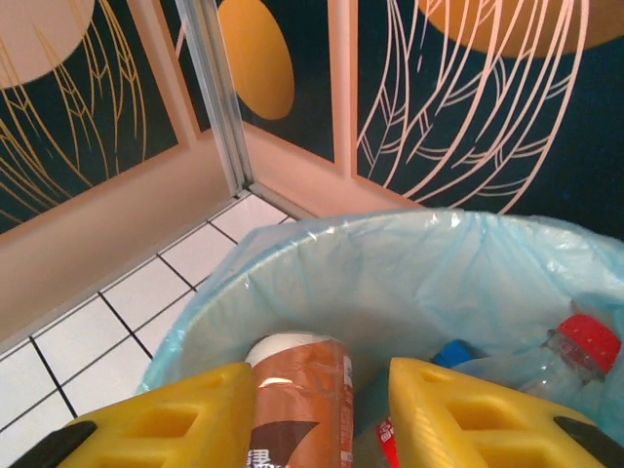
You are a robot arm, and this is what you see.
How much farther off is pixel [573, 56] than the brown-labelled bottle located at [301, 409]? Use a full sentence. Taking the brown-labelled bottle located at [301, 409] as the reference, pixel [573, 56] is farther away by 11.4 centimetres.
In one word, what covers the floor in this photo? Tiles
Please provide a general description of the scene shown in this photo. A yellow two-fingered gripper is positioned over a bin lined with a translucent pale blue plastic bag, which holds a brown cylindrical container and a clear bottle with a red cap, among other items. Behind the bin are a white tiled floor with dark grout lines and dark panels decorated with curved lines and rounded shapes, set in light-coloured frames.
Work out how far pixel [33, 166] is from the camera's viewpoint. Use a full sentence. The picture puts pixel [33, 166] at a depth of 50.8 centimetres.
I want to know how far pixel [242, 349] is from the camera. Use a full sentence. The camera depth at pixel [242, 349] is 19.3 centimetres.
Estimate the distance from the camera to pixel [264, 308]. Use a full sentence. The depth of pixel [264, 308] is 19.5 centimetres.
